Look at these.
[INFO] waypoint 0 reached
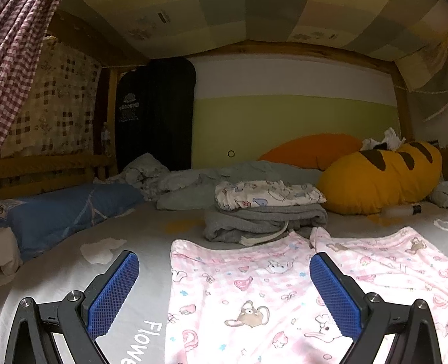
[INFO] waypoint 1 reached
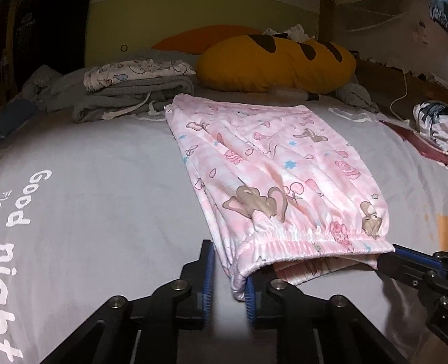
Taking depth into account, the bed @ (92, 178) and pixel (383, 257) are 27 cm apart.
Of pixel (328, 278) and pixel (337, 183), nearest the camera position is pixel (328, 278).
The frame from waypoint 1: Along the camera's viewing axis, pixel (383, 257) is 10 cm out.
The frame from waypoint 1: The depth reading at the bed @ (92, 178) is 18 cm.
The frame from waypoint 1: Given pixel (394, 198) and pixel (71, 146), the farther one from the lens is pixel (71, 146).
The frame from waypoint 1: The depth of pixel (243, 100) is 49 cm.
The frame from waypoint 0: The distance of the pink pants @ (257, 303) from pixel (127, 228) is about 43 cm.
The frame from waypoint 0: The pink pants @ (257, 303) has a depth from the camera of 21 cm.
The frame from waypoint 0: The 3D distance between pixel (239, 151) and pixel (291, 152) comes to 30 cm.
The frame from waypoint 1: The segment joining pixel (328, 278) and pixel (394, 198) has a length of 16 cm.
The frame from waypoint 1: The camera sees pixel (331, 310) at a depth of 6 cm.
